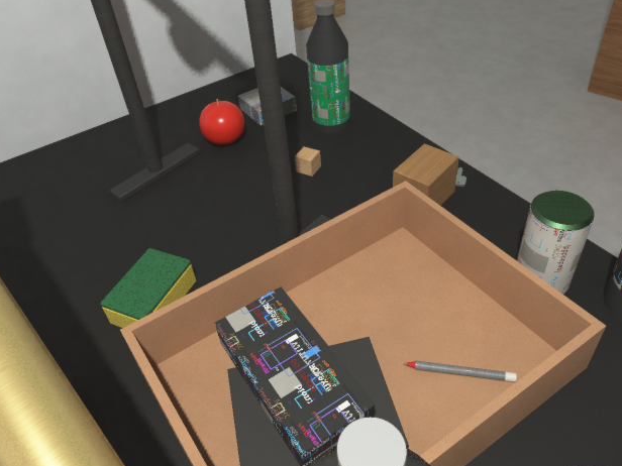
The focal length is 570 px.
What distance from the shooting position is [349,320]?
0.68 metres

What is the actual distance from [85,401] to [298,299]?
0.884 ft

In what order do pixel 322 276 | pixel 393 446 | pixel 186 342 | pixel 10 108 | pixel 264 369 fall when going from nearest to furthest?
pixel 393 446
pixel 264 369
pixel 186 342
pixel 322 276
pixel 10 108

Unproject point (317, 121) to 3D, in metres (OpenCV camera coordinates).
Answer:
(0.011, -0.192, 0.974)

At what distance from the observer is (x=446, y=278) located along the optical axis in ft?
2.35

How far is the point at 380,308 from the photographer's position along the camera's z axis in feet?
2.27

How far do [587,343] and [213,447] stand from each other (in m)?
0.39

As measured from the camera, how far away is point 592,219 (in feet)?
2.00

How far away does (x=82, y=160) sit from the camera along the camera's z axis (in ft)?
3.19

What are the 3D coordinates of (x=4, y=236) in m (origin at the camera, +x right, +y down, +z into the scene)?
(-0.456, 0.005, 0.844)

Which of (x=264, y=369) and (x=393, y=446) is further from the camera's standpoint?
(x=264, y=369)

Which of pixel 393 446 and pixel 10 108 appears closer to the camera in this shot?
pixel 393 446

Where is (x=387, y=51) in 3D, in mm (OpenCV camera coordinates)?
(340, -808, 2522)

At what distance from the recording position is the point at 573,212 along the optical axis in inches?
24.28

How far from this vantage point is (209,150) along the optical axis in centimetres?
96.7

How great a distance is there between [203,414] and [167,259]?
0.695 feet

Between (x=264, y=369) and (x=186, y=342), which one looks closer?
(x=264, y=369)

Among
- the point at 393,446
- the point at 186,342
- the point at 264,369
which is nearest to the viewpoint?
the point at 393,446

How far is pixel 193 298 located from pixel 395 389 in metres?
0.24

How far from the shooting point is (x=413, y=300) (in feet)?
2.29

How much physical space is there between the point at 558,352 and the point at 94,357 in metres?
0.51

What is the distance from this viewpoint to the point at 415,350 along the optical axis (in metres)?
0.64

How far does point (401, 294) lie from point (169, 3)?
2.213 feet
